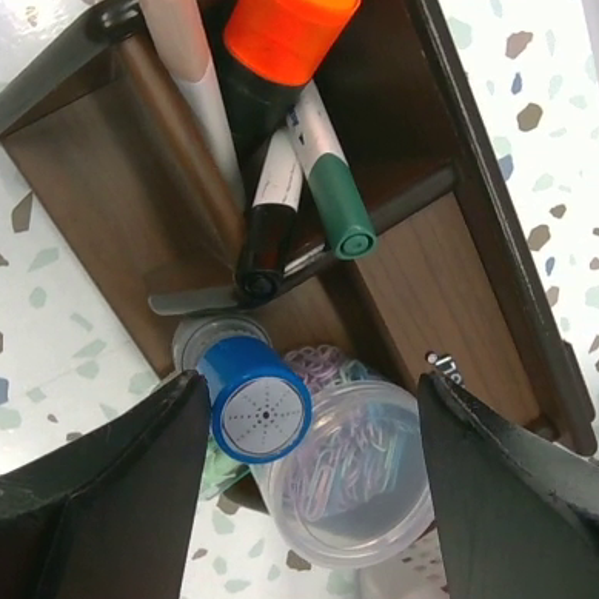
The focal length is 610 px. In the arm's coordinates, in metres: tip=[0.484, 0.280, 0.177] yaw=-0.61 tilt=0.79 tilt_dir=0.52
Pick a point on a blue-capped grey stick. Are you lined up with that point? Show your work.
Blue-capped grey stick: pixel (259, 410)
Spot straight below the gripper: (295, 369)
Offset right in the picture ≈ -0.010 m
Offset up in the picture ≈ -0.010 m
Picture right, in the arm's axes = (cos(yaw), sin(yaw)) = (cos(-0.61), sin(-0.61)) = (0.820, -0.573)
Picture up, in the arm's axes = (-sin(yaw), cos(yaw)) = (0.573, 0.820)
Move = offset right × picture right + offset up × picture up = -0.010 × (0.820, -0.573) + (-0.010) × (0.573, 0.820) = (-0.014, -0.002) m
New position = tip + move = (0.484, 0.280) + (-0.014, -0.002) = (0.470, 0.278) m
Length of the move = √((-0.014)² + (-0.002)²) = 0.014 m
Lined up (within 0.02 m)? 0.014 < 0.02, so yes
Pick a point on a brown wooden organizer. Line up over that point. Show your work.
Brown wooden organizer: pixel (428, 284)
Spot straight below the gripper: (295, 369)
Offset right in the picture ≈ 0.051 m
Offset up in the picture ≈ 0.017 m
Picture right, in the arm's axes = (cos(yaw), sin(yaw)) = (cos(-0.61), sin(-0.61)) = (0.820, -0.573)
Picture up, in the arm's axes = (-sin(yaw), cos(yaw)) = (0.573, 0.820)
Move = offset right × picture right + offset up × picture up = 0.051 × (0.820, -0.573) + 0.017 × (0.573, 0.820) = (0.052, -0.015) m
New position = tip + move = (0.484, 0.280) + (0.052, -0.015) = (0.536, 0.265) m
Length of the move = √(0.052² + (-0.015)²) = 0.054 m
Already lined up (within 0.02 m)? 0.054 ≥ 0.02, so no
